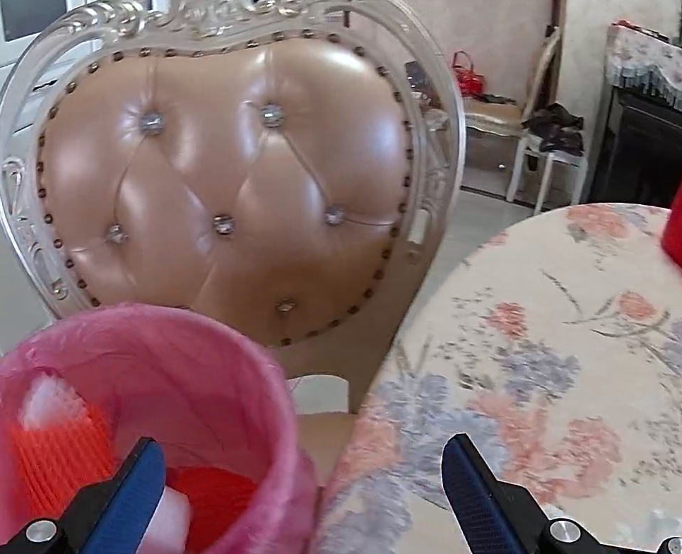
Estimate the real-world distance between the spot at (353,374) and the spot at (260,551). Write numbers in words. Eighteen inches.
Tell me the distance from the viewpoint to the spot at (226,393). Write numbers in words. Twelve inches.
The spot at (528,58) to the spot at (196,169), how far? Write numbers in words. One hundred forty-five inches.
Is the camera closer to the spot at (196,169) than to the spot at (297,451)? No.
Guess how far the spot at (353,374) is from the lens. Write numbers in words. Twenty-four inches.
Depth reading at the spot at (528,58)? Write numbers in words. One hundred twenty-three inches.
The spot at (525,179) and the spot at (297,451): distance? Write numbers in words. One hundred two inches.
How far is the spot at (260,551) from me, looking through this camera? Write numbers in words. Six inches.
